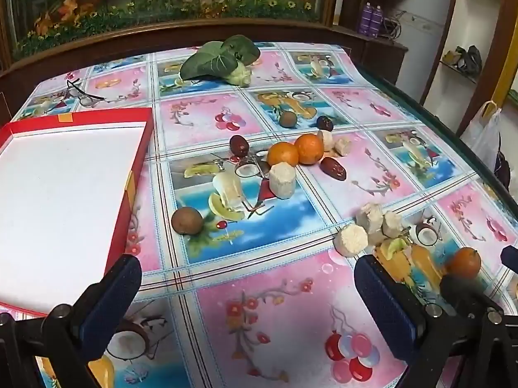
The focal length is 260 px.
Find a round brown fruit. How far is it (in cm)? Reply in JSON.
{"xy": [185, 220], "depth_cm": 18.3}
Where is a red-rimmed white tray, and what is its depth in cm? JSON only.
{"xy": [39, 213], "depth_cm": 17.9}
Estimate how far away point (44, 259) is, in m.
0.150
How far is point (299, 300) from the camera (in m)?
0.161
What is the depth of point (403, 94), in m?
0.445
